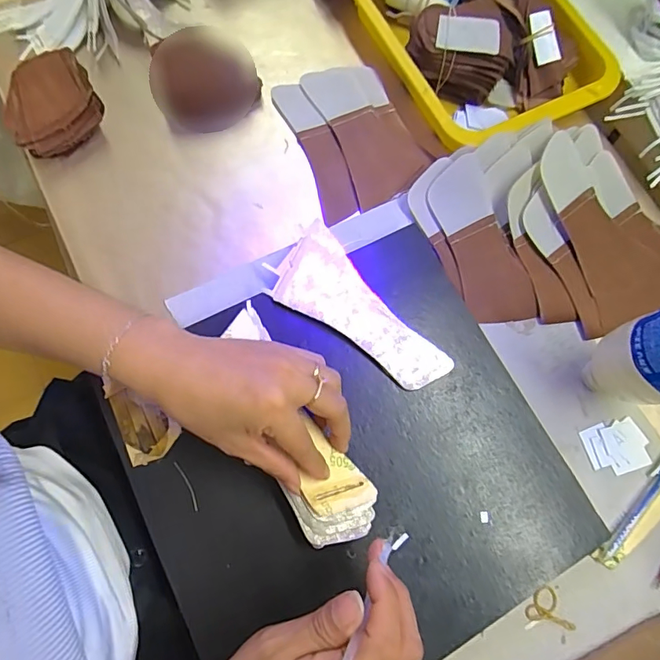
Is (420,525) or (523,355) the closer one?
(420,525)

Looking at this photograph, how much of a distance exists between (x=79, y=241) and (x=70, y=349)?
17.5cm

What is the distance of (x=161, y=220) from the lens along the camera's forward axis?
43.8 centimetres

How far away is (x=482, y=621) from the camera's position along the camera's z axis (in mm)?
336

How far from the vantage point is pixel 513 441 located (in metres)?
0.37

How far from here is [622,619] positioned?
357 mm

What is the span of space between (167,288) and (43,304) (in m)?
0.13

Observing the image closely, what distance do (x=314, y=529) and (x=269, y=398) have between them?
0.12 m

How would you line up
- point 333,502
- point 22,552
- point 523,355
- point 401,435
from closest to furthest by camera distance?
1. point 22,552
2. point 333,502
3. point 401,435
4. point 523,355

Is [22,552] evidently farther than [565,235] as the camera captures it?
No

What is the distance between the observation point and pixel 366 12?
47.9 centimetres

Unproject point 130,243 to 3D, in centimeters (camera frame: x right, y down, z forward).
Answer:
(-18.3, -7.9, 43.0)

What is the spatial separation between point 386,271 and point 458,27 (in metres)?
0.23

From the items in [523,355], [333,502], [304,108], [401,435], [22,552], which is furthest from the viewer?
[304,108]

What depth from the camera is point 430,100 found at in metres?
0.44

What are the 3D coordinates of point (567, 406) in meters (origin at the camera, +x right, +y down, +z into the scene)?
(0.206, 0.066, 0.406)

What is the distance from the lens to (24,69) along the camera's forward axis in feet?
1.42

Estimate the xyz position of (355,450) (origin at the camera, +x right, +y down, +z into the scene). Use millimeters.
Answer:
(20, 95, 369)

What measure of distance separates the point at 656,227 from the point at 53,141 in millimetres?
574

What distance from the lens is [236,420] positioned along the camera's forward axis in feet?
0.91

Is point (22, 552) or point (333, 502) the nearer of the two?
point (22, 552)

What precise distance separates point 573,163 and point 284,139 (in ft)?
0.90

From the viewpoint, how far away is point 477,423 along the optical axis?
14.82 inches
